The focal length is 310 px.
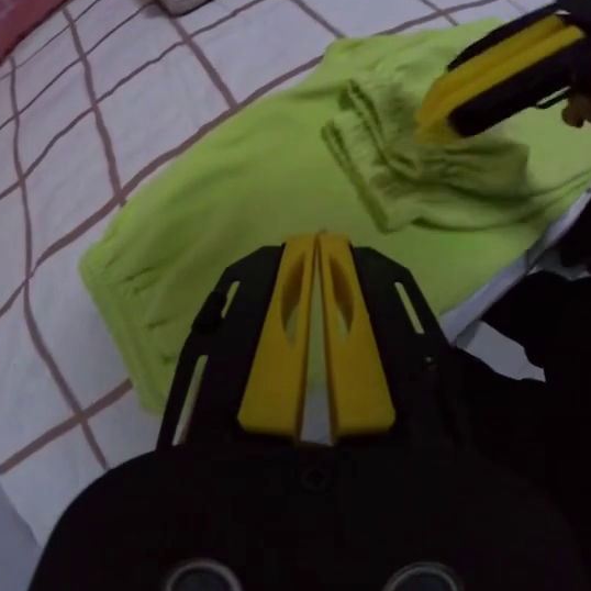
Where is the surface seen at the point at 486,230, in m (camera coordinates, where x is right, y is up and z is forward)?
(0.210, 0.065, 0.294)

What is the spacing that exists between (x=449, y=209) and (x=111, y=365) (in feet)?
1.388

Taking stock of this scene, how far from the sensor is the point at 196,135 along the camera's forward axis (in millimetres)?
347

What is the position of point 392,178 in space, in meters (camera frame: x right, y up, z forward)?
(0.102, 0.120, 0.294)

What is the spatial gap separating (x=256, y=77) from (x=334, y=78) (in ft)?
0.397

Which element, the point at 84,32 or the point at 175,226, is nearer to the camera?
the point at 175,226

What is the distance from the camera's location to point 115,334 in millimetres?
293

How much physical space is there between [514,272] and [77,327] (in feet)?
1.821

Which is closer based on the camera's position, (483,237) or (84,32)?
(483,237)

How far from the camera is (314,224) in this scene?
30.5 centimetres

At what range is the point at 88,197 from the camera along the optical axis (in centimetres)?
35.4

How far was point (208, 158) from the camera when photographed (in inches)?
11.60

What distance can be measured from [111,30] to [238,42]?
32.6 centimetres

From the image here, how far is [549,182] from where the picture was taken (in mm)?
281

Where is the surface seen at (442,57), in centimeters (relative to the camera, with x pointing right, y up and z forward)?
(19.3, 30.1, 29.1)

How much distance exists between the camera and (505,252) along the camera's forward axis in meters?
0.293

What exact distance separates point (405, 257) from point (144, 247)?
10.50 inches

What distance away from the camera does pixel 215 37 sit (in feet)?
1.196

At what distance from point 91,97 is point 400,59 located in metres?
0.492

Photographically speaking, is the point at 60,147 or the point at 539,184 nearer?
the point at 539,184

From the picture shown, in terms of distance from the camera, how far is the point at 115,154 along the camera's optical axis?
1.173 ft
